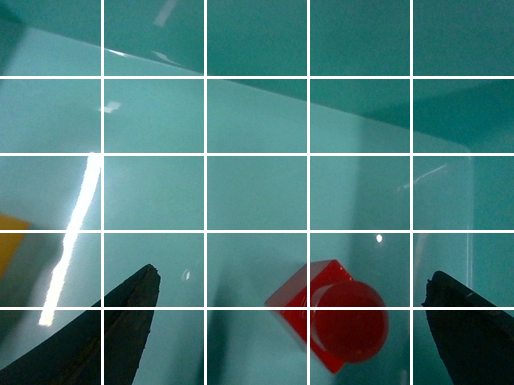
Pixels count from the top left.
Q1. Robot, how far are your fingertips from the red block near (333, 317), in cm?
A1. ~2.1 cm.

